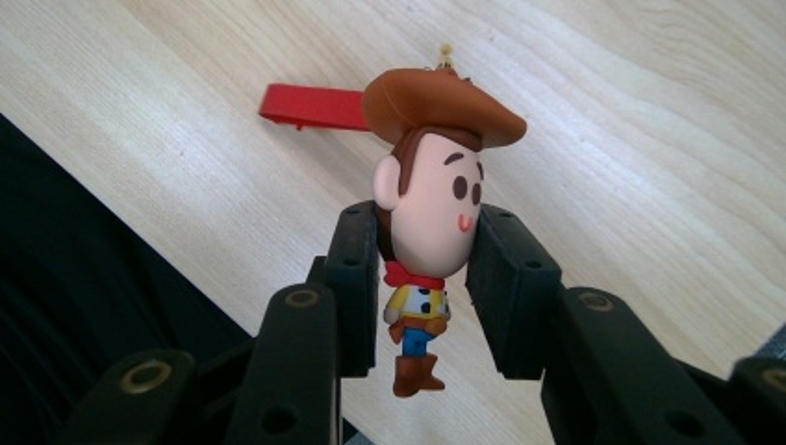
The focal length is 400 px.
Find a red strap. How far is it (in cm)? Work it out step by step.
Position in the image: (299, 106)
Edges: (313, 124), (316, 87)
Size in the image = sqrt((316 - 313)**2 + (124 - 87)**2) = 37 px
True size ~ 1.9 cm
Depth = focal length * true size / size in the image = 400 * 1.9 / 37 = 20.5 cm
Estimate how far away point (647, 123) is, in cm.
22.0
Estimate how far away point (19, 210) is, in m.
0.281
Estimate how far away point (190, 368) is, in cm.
5.9
